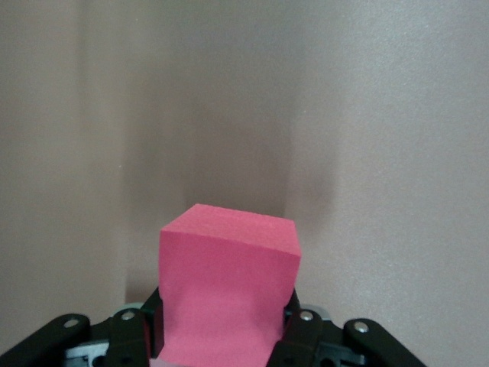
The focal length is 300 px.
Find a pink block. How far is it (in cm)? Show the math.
Pixel: (230, 261)
Opposite edges: (160, 279), (288, 301)
Size in the image = sqrt((288 - 160)^2 + (301 - 279)^2) = 130 px
Physical size ≈ 5.4 cm
Depth = focal length * physical size / size in the image = 300 * 5.4 / 130 = 12.5 cm
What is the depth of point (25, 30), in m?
0.228
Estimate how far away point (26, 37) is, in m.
0.228
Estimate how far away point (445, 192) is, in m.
0.177
